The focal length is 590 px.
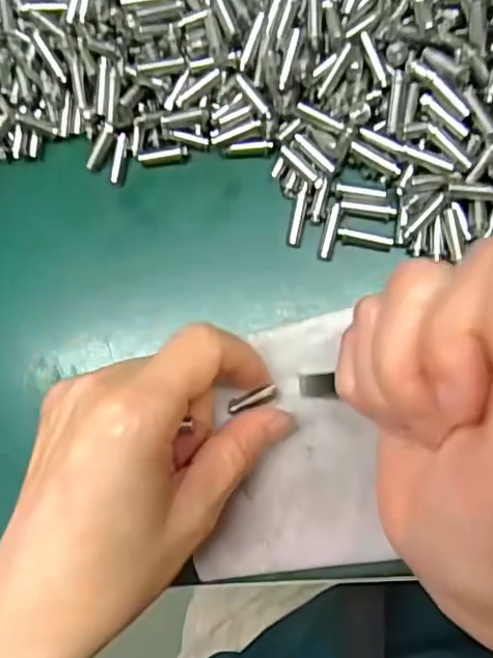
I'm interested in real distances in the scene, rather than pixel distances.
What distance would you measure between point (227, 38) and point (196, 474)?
0.165m

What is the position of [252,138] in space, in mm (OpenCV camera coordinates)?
(2, -76, 238)

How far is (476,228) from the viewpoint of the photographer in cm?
21.7

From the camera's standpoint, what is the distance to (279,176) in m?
0.238

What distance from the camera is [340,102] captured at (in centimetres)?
22.4

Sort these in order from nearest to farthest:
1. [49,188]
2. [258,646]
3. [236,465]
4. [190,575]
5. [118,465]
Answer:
[118,465]
[236,465]
[190,575]
[49,188]
[258,646]

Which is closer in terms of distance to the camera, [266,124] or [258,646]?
[266,124]

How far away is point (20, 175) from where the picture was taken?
10.38 inches

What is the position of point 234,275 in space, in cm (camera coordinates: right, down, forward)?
(-0.5, -2.2, 24.3)

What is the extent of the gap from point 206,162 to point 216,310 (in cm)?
6.3

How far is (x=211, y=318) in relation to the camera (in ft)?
0.801

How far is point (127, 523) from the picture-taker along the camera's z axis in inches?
6.74

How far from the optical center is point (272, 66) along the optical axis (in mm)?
225

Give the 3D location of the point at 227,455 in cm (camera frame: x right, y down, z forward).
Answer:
(-0.7, 4.3, 20.1)

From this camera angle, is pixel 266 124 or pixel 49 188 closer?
pixel 266 124

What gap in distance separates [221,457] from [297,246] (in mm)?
89

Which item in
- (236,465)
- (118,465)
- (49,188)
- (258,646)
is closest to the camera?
(118,465)

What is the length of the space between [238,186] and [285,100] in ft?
0.125

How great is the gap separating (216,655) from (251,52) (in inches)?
13.76

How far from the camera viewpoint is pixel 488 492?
0.410ft

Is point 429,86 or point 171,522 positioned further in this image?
point 429,86

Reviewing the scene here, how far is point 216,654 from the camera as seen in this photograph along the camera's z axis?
0.377 meters

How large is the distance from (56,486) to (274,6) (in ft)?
0.629
